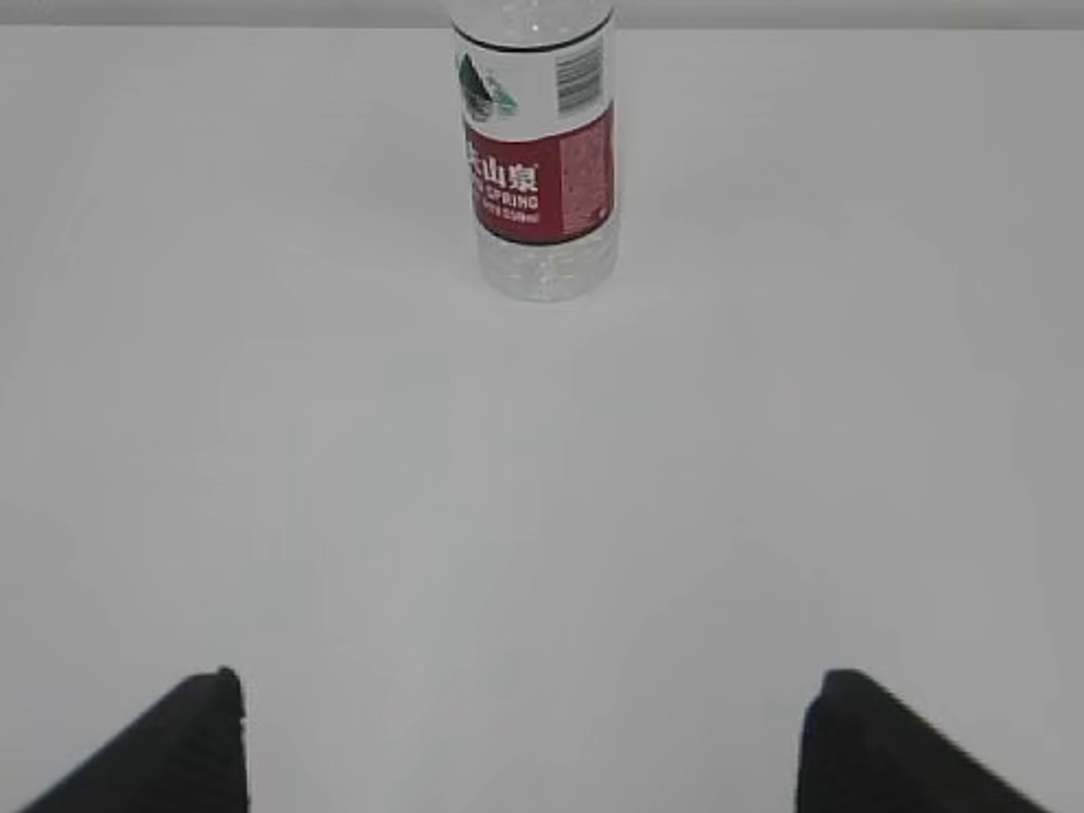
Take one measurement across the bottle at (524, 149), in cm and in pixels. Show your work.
Physical span ≈ 5.9 cm
Endpoints: (467, 151), (613, 148)
Span in the image = √((613 − 467)² + (151 − 148)²) = 146 px
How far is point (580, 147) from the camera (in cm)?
42.4
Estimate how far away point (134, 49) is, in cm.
64.4
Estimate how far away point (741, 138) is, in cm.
55.4
